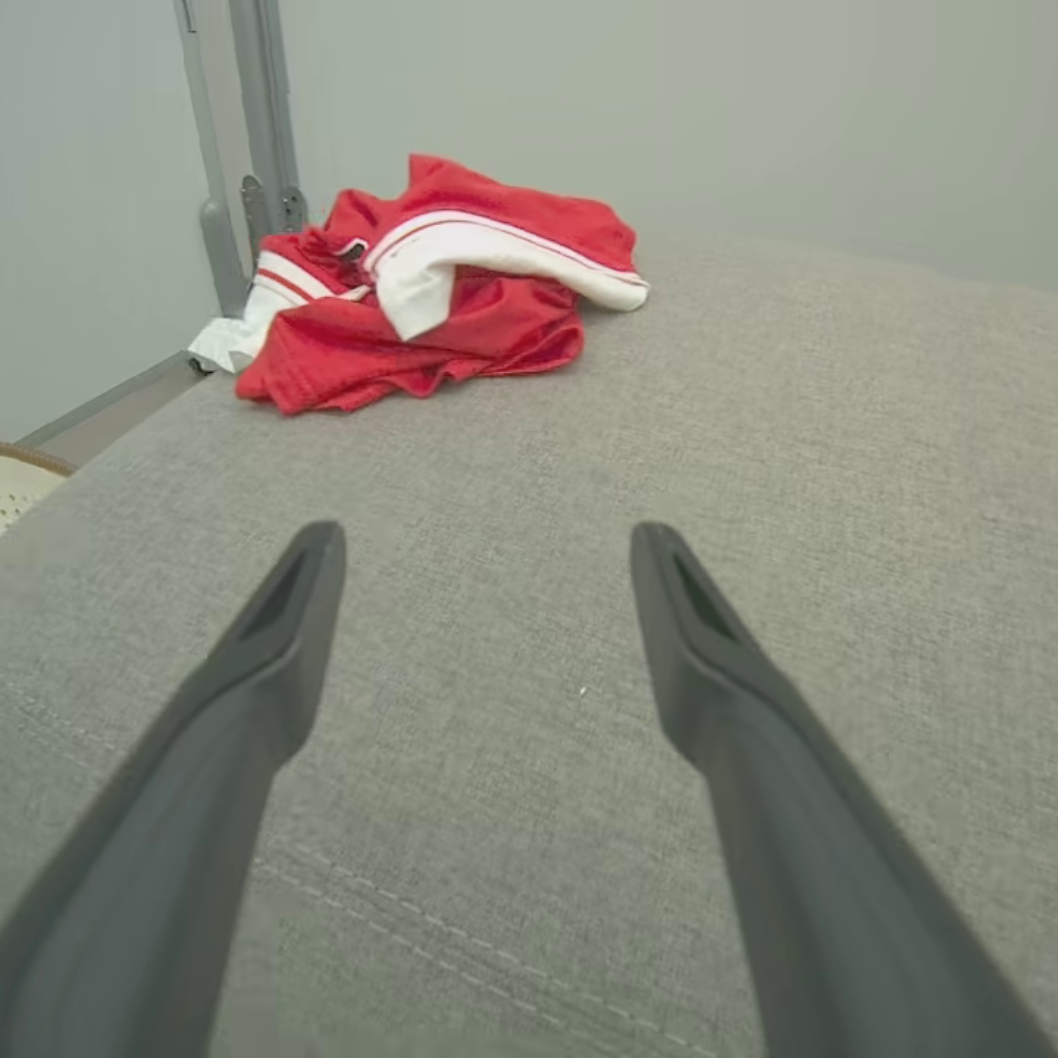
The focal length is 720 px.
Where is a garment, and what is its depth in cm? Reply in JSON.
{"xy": [416, 296], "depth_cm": 29.1}
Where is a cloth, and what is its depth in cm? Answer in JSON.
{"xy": [1030, 501], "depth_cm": 25.0}
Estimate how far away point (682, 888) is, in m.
0.172
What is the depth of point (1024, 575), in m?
0.226
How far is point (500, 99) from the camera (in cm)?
81.1
